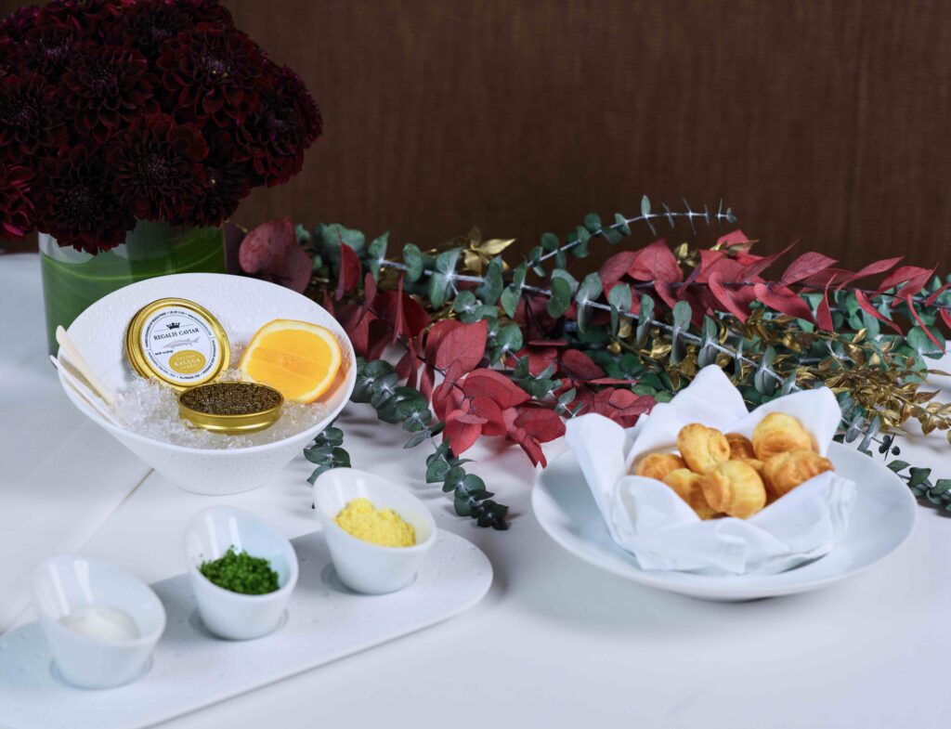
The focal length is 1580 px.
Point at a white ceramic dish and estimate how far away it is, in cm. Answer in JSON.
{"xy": [842, 563], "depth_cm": 82.5}
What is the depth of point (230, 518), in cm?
83.6
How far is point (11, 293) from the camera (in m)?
1.322
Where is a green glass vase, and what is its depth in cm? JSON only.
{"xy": [121, 266], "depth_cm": 106.4}
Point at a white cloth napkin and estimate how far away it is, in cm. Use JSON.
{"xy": [677, 522], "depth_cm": 80.6}
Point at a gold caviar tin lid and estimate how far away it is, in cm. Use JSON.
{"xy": [176, 343], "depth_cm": 101.9}
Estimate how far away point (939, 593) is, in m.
0.860
